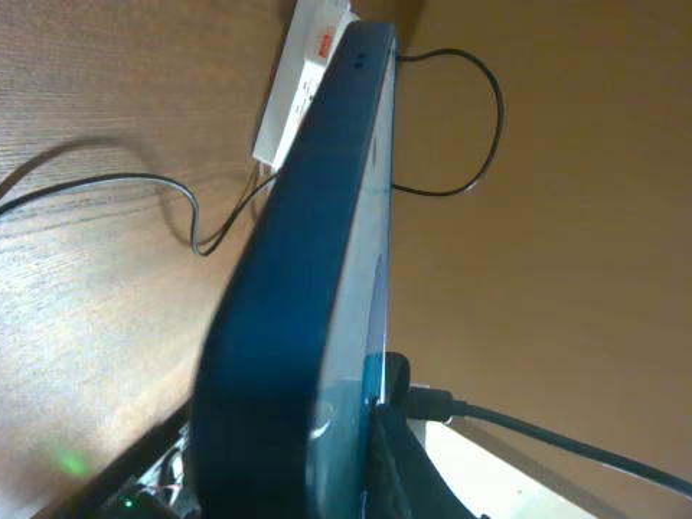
Identify the one closer to the camera: the surface at (147, 336) or the surface at (568, 201).
Closer: the surface at (147, 336)
Which one is closer up, the surface at (304, 101) or the surface at (535, 250)?
The surface at (304, 101) is closer to the camera.
Depth reading at the surface at (483, 307)?
Looks like 31.4 inches.
Between the surface at (147, 336) and the surface at (645, 229), how far is it?
approx 27.0 inches
